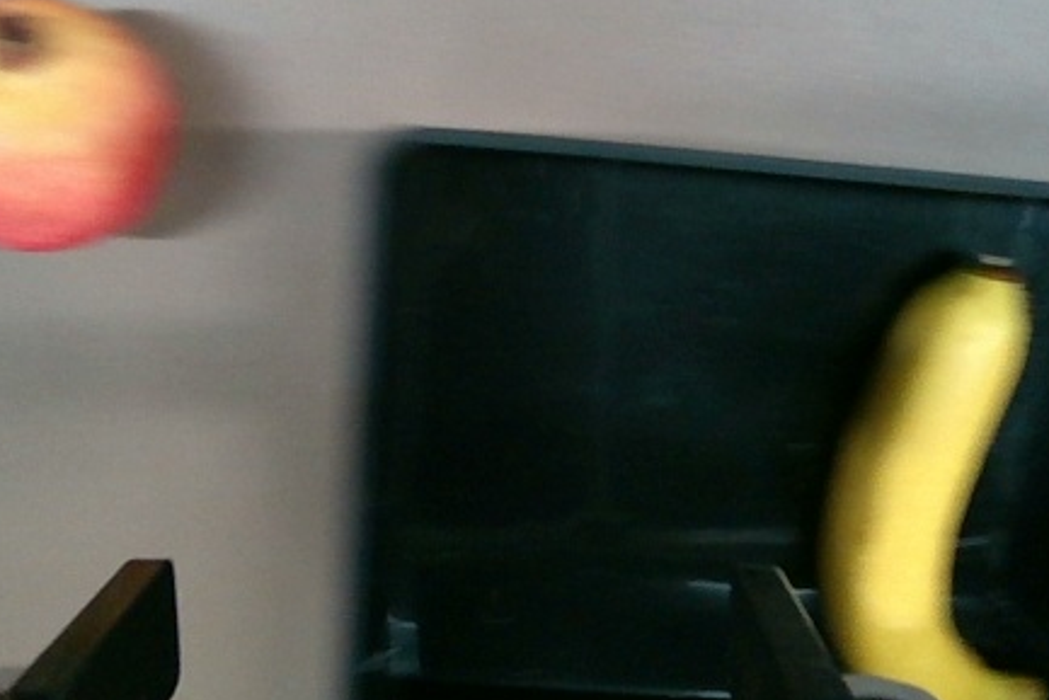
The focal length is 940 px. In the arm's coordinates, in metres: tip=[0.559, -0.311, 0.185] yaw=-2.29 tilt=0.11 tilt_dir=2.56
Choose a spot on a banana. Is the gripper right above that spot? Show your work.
Banana: at (953, 357)
Spot straight below the gripper: (475, 328)
Error right in the picture ≈ 0.162 m
Error up in the picture ≈ -0.004 m
Picture right, in the arm's axes = (cos(yaw), sin(yaw)) = (cos(-2.29), sin(-2.29)) = (-0.659, -0.752)
Picture up, in the arm's axes = (-sin(yaw), cos(yaw)) = (0.752, -0.659)
Move = error right × picture right + error up × picture up = 0.162 × (-0.659, -0.752) + (-0.004) × (0.752, -0.659) = (-0.110, -0.119) m
Target = tip + move = (0.559, -0.311) + (-0.110, -0.119) = (0.449, -0.430) m
Distance to move = √((-0.110)² + (-0.119)²) = 0.162 m
Lined up (within 0.02 m)? 0.162 ≥ 0.02, so no
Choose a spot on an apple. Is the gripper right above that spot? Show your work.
Apple: at (27, 115)
Spot straight below the gripper: (475, 328)
Error right in the picture ≈ -0.121 m
Error up in the picture ≈ 0.083 m
Picture right, in the arm's axes = (cos(yaw), sin(yaw)) = (cos(-2.29), sin(-2.29)) = (-0.659, -0.752)
Picture up, in the arm's axes = (-sin(yaw), cos(yaw)) = (0.752, -0.659)
Move = error right × picture right + error up × picture up = -0.121 × (-0.659, -0.752) + 0.083 × (0.752, -0.659) = (0.142, 0.036) m
Target = tip + move = (0.559, -0.311) + (0.142, 0.036) = (0.701, -0.275) m
Distance to move = √(0.142² + 0.036²) = 0.146 m
Lined up (within 0.02 m)? 0.146 ≥ 0.02, so no
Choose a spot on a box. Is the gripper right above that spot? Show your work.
Box: at (626, 345)
Spot straight below the gripper: (475, 328)
Error right in the picture ≈ 0.056 m
Error up in the picture ≈ -0.008 m
Picture right, in the arm's axes = (cos(yaw), sin(yaw)) = (cos(-2.29), sin(-2.29)) = (-0.659, -0.752)
Picture up, in the arm's axes = (-sin(yaw), cos(yaw)) = (0.752, -0.659)
Move = error right × picture right + error up × picture up = 0.056 × (-0.659, -0.752) + (-0.008) × (0.752, -0.659) = (-0.043, -0.037) m
Target = tip + move = (0.559, -0.311) + (-0.043, -0.037) = (0.516, -0.348) m
Distance to move = √((-0.043)² + (-0.037)²) = 0.057 m
Lined up (within 0.02 m)? 0.057 ≥ 0.02, so no
